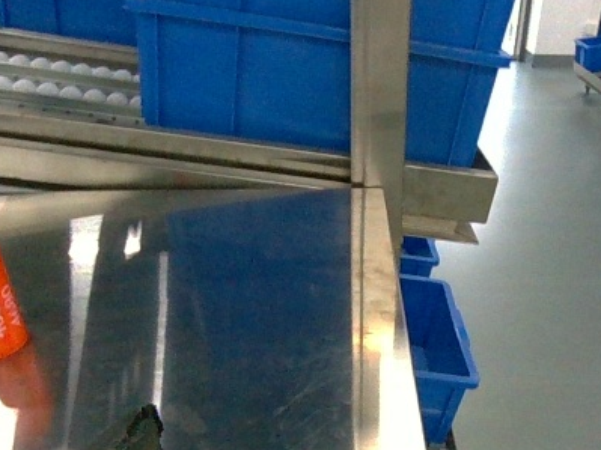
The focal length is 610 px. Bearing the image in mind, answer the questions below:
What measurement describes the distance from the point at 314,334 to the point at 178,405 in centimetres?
12.2

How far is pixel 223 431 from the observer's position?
1.245 feet

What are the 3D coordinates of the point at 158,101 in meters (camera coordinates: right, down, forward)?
(-0.186, -0.162, 0.834)

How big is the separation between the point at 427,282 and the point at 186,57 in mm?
742

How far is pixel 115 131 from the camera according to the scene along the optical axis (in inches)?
31.48

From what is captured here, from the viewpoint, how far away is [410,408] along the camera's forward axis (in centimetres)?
39.0

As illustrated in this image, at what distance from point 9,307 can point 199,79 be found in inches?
17.52

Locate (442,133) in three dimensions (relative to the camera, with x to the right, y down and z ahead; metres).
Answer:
(0.189, -0.121, 0.807)

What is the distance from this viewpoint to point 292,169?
79.5 centimetres

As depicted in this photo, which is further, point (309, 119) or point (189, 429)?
point (309, 119)

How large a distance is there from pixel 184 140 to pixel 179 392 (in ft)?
1.454

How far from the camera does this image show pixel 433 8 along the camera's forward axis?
0.743 metres

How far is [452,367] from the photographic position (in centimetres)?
114.2

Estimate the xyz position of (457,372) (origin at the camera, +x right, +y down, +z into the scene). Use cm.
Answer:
(30.0, 28.4, 111.9)

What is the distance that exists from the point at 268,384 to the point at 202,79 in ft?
1.663

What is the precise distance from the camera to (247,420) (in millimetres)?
387

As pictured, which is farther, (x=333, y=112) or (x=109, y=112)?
(x=109, y=112)

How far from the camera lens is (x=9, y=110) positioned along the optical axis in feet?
2.697

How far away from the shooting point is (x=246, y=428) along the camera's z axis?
0.381 meters

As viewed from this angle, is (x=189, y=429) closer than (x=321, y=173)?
Yes

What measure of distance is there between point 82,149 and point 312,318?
44.7 cm

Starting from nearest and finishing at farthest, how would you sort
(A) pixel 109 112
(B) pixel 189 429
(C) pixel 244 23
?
(B) pixel 189 429 → (C) pixel 244 23 → (A) pixel 109 112

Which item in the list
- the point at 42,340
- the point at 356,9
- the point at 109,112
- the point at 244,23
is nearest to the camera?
the point at 42,340
